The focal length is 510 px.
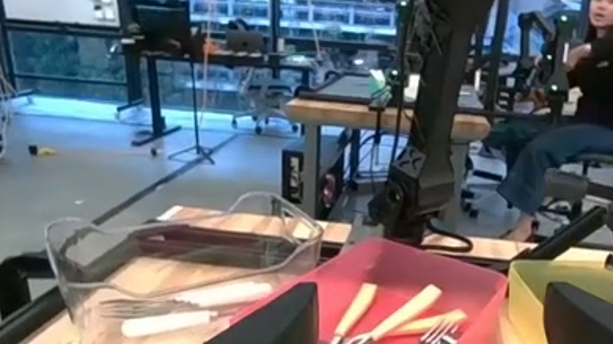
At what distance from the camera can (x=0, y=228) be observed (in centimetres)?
284.4

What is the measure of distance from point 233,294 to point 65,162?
370.7cm

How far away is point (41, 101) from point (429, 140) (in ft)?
17.10

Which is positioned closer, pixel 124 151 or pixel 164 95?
pixel 124 151

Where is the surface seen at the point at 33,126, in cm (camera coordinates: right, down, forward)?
(-230.4, -37.3, 481.0)

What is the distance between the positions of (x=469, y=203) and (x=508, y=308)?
2.75m

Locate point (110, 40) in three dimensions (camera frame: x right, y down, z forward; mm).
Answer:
(-1663, -1130, 4835)

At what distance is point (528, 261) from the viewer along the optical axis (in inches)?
22.45

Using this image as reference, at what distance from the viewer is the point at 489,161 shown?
335.9cm

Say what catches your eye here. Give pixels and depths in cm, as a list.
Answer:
- seated person (587, 87): 220.4 cm

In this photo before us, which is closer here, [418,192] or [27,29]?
[418,192]

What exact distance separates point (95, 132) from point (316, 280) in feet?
14.71

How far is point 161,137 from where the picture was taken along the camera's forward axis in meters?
4.53

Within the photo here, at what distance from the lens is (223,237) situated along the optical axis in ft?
2.44

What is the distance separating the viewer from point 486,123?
178.8 centimetres

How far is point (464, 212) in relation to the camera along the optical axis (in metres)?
3.06

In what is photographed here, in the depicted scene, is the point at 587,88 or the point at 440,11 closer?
the point at 440,11

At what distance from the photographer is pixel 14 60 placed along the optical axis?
502.8 cm
